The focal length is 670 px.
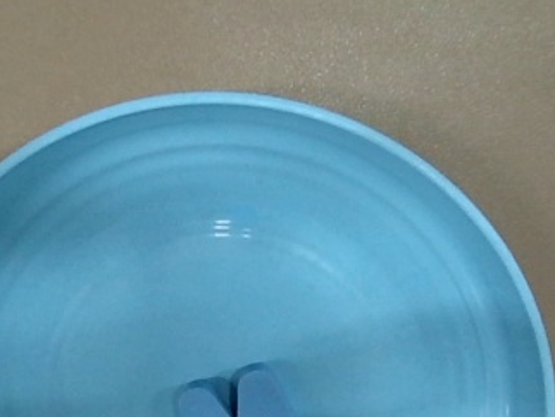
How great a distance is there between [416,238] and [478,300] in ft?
0.09

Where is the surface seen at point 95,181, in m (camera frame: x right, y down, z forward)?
(-0.053, -0.008, 0.194)

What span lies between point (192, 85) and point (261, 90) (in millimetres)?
21

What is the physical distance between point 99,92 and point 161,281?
0.197 feet

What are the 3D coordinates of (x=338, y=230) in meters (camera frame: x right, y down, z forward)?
(0.018, 0.007, 0.201)

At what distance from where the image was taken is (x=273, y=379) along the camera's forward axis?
7.93 inches

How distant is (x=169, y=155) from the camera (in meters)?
0.19

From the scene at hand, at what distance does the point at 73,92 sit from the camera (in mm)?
203

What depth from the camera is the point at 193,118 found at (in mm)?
183

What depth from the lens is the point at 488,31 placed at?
204 mm

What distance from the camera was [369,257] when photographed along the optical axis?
0.20 metres

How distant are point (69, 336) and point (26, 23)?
0.10m

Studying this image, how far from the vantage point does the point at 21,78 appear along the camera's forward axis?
0.664 feet

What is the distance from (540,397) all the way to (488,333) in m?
0.02

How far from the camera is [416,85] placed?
0.672 ft

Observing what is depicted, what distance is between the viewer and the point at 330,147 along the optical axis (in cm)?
18.8

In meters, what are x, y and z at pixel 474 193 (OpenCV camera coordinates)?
(0.061, -0.004, 0.208)

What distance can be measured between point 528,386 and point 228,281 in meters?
0.09
